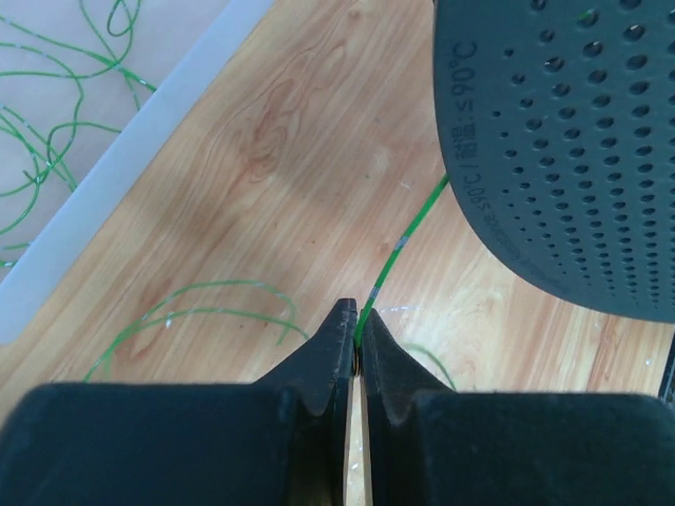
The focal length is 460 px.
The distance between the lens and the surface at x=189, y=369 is 26.5 centimeters.
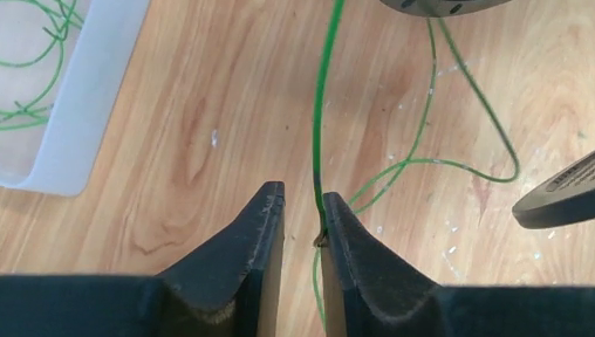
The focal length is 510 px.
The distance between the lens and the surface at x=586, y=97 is 28.3 centimeters.
